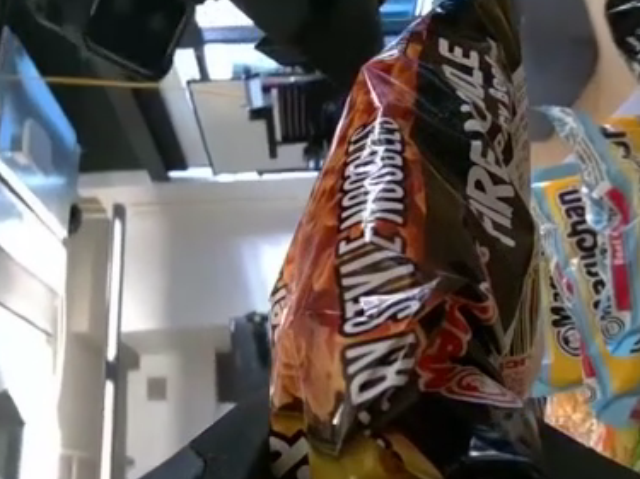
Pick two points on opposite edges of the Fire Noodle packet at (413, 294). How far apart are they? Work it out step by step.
True span ≈ 4.2 cm
Endpoints: (272, 294), (536, 294)
Apparent span = 536 - 272 = 264 px
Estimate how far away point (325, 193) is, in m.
0.086
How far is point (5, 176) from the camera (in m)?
3.398
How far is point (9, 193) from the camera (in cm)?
359.6
